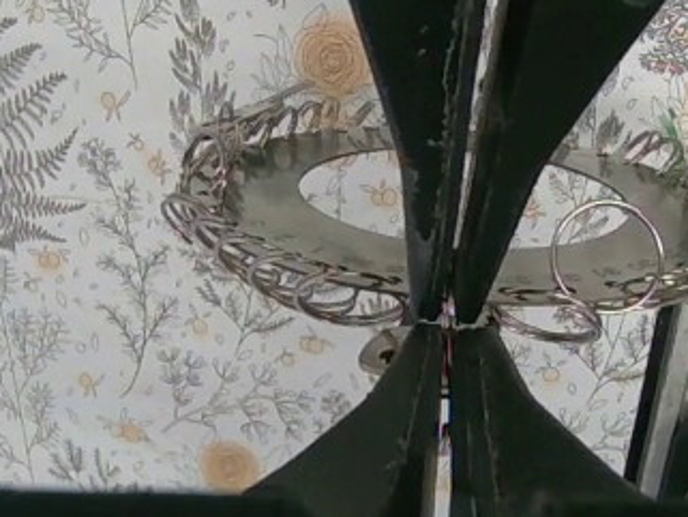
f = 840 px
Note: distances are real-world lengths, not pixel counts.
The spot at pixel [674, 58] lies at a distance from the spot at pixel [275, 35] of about 19.5cm.
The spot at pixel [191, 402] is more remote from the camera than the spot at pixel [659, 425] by 7.9cm.
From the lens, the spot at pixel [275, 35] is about 42.2cm away.
